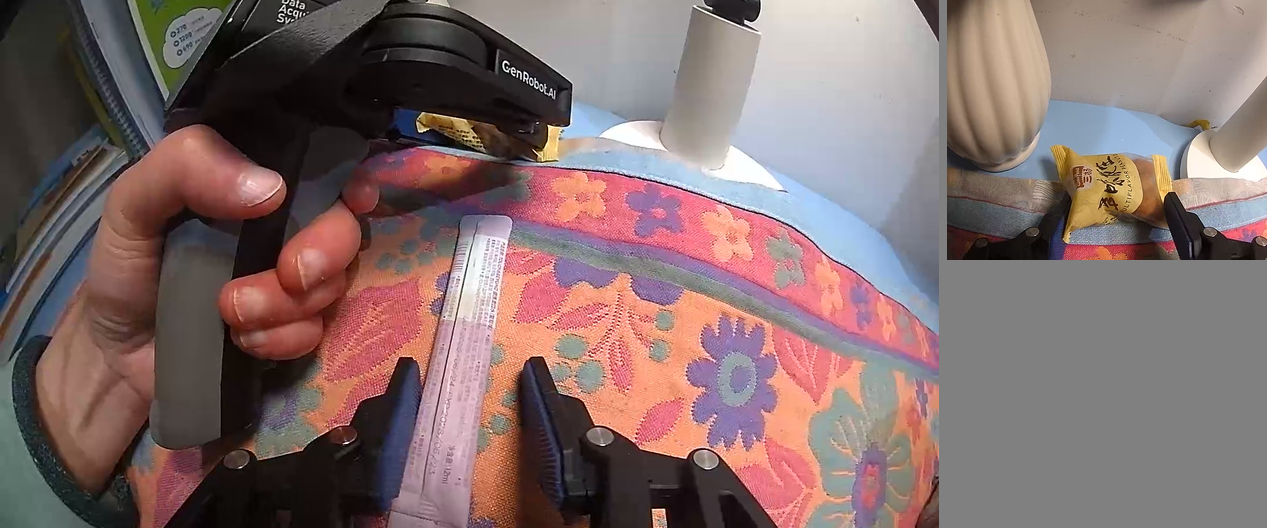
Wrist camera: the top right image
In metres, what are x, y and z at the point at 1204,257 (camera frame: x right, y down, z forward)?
(0.041, 0.054, 0.056)

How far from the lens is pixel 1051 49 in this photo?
5.28 inches

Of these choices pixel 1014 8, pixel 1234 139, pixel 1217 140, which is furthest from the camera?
pixel 1217 140

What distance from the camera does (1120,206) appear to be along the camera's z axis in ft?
0.300

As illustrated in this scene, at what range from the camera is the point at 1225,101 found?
178mm

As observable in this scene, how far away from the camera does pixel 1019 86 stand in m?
0.065

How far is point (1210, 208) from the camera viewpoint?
0.113 m

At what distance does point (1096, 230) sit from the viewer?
0.096 metres

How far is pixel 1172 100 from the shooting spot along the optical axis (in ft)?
0.585

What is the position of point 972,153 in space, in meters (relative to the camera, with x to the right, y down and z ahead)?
(-0.060, 0.009, 0.065)

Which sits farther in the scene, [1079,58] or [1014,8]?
[1079,58]

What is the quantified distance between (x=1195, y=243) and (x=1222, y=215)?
70mm

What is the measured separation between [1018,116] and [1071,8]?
9.2 centimetres

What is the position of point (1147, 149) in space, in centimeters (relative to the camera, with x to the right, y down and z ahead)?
(3.7, 1.8, 16.5)

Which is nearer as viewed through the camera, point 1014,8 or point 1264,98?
point 1014,8

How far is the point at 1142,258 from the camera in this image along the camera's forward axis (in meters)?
0.087

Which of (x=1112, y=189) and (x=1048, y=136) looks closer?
(x=1112, y=189)

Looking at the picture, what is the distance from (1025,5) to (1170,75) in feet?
0.446

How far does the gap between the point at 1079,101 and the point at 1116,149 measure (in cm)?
6.0

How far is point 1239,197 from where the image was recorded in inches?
4.79

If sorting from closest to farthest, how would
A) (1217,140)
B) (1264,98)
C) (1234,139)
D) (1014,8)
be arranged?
(1014,8) → (1264,98) → (1234,139) → (1217,140)

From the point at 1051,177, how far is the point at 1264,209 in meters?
0.193

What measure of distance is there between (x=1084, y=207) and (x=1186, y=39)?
145mm
